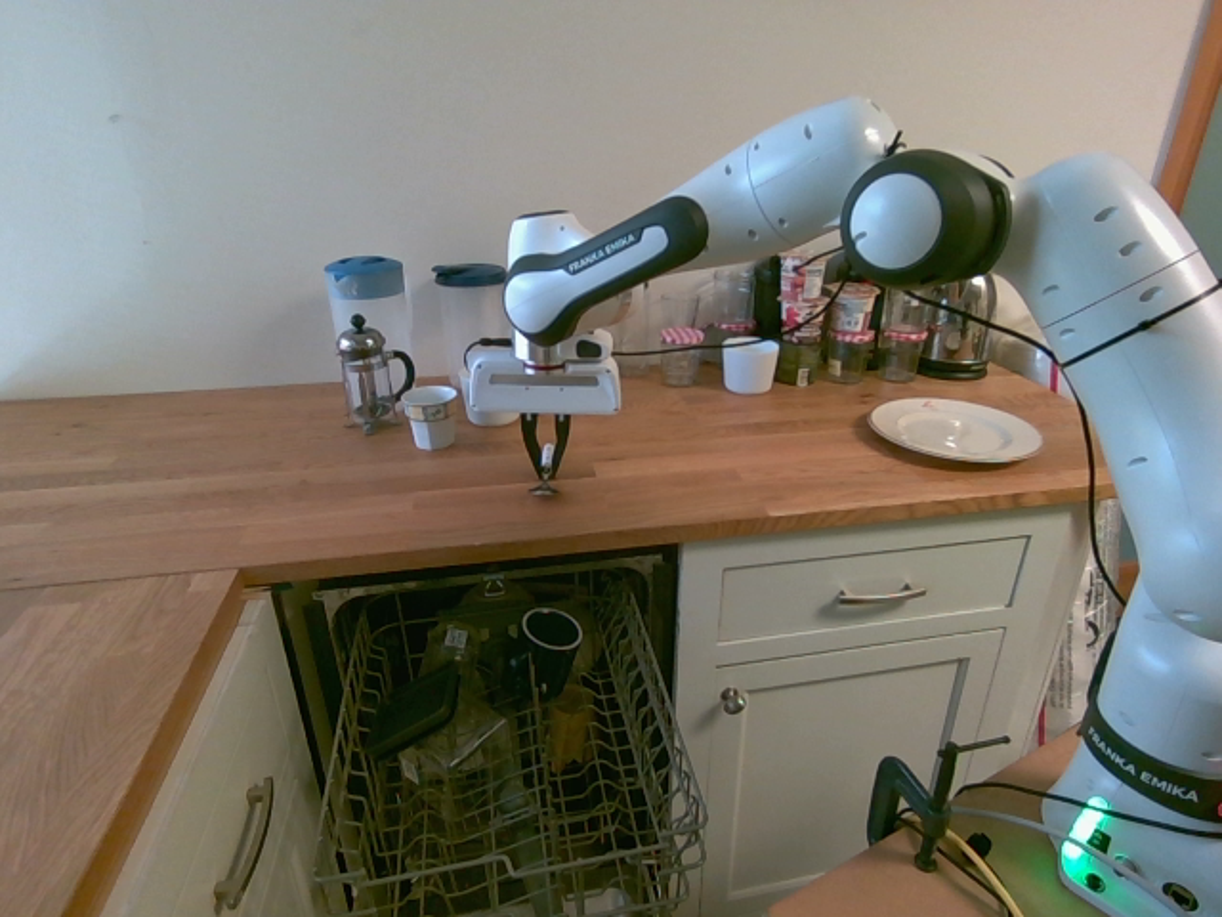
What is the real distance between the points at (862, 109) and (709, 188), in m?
0.144
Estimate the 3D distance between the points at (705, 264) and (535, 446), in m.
0.394
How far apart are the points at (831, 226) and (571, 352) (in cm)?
37.3
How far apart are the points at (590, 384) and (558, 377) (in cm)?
4.3
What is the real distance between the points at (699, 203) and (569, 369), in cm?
32.4
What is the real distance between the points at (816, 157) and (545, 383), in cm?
46.2
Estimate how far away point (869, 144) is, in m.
0.633
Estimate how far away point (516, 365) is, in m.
0.985
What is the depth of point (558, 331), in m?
0.814
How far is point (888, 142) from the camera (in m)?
0.639
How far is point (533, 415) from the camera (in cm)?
102.0
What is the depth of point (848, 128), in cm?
63.3
